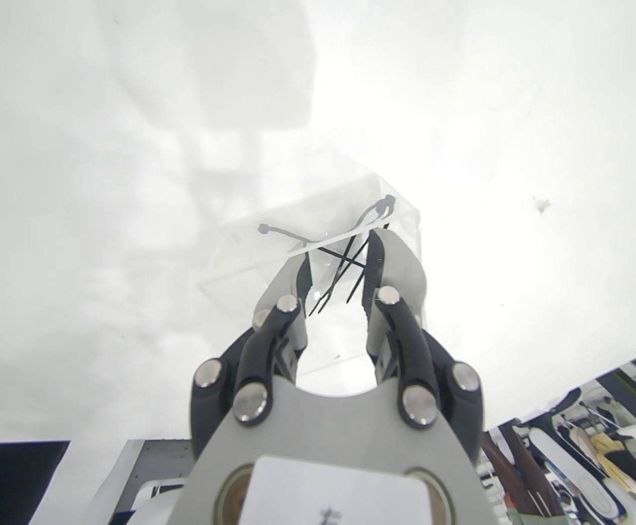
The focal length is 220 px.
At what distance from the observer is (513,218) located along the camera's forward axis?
0.151 metres

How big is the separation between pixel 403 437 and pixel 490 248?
15.6 cm

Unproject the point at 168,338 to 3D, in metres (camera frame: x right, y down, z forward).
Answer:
(-0.122, 0.067, 0.159)

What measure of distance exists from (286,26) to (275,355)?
11.4 cm

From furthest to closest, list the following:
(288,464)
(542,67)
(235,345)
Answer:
(542,67) > (235,345) > (288,464)

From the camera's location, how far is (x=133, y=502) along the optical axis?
347 millimetres

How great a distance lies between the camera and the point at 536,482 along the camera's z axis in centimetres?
175.4

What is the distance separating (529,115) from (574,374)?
0.479 meters

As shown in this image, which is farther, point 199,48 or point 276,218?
point 276,218

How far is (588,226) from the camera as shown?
16.8 cm

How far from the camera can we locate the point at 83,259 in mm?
115

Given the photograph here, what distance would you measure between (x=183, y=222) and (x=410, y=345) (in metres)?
0.119

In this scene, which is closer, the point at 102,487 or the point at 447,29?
the point at 447,29

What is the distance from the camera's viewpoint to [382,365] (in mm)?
76

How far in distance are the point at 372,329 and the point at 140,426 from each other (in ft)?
0.982

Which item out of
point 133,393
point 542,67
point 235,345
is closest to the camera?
point 235,345

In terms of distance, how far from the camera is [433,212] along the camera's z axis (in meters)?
0.137

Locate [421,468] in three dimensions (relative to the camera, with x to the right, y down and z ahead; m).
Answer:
(0.018, 0.048, 0.047)

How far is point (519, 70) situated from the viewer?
0.331 feet

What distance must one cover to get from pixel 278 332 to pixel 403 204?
9.7cm

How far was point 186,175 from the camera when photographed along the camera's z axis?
0.333ft

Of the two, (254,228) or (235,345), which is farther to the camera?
(254,228)

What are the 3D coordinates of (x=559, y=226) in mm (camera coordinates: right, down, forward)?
(163, -14, 163)
